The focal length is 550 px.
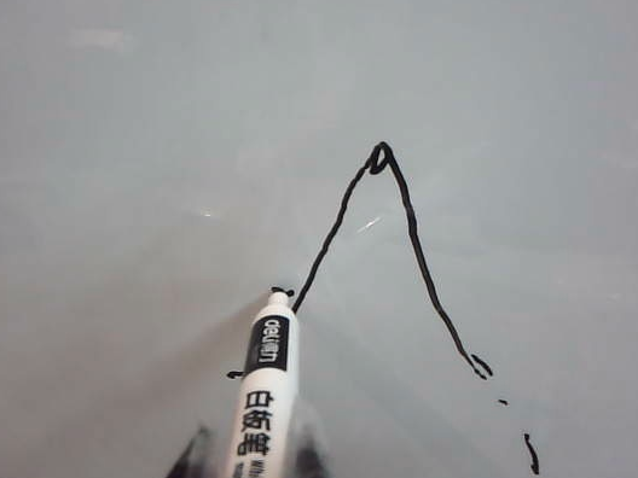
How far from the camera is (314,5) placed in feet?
0.48

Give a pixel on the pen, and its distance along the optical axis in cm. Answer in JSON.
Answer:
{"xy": [264, 407], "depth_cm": 10.6}

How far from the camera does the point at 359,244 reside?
0.557ft

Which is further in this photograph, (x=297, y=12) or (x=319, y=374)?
(x=319, y=374)

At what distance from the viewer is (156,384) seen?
220 mm

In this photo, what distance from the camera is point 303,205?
0.17 meters

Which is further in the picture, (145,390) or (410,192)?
(145,390)

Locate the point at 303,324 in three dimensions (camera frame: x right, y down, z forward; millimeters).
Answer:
(-5, 29, 189)

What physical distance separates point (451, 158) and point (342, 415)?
103 mm

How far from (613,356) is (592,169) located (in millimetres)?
55

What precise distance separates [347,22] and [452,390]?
0.387ft

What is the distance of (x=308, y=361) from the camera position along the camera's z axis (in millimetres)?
195

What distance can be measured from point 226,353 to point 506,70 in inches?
5.30

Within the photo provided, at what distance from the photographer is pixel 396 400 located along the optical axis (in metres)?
0.19

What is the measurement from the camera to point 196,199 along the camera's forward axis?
18.1 centimetres

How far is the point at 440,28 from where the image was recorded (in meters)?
0.14

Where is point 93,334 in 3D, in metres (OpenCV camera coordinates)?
(-0.089, 0.038, 0.217)
